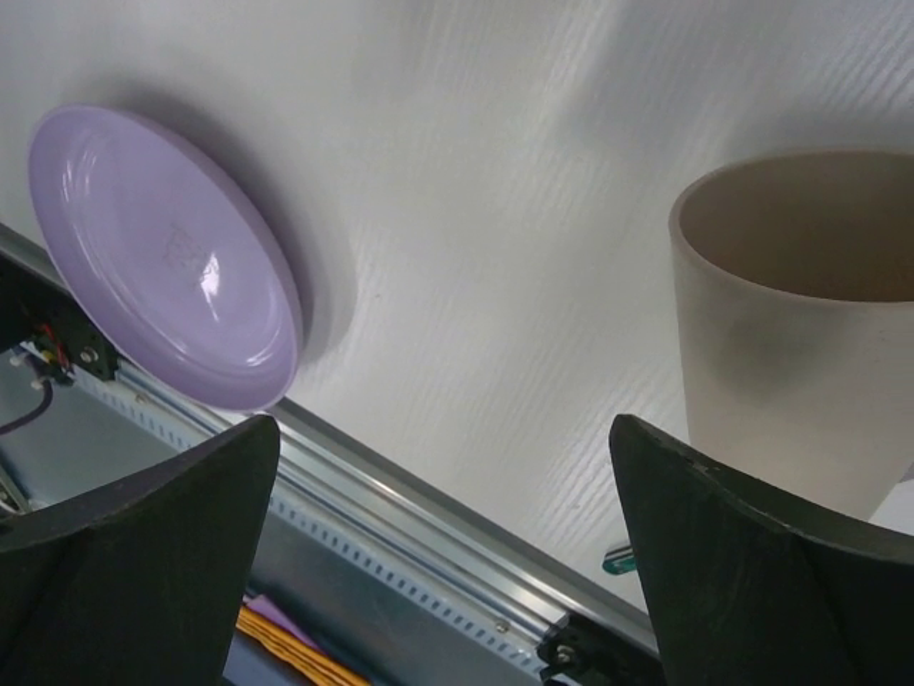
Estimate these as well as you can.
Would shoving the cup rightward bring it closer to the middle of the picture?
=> no
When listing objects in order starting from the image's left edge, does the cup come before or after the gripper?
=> after
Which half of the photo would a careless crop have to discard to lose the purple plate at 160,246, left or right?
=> left
